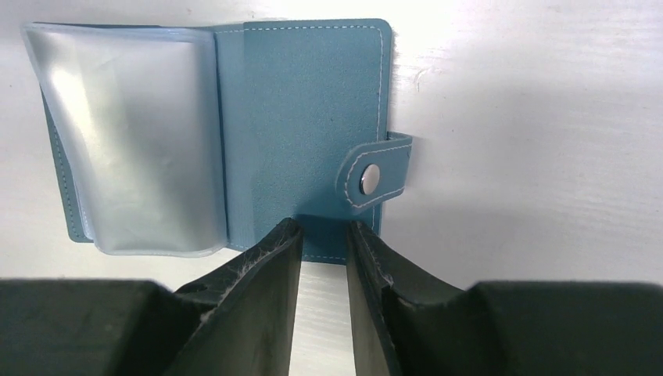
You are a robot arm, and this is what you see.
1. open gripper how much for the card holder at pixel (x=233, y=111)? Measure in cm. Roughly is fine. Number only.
10
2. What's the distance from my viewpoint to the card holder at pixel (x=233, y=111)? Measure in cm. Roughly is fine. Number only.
15
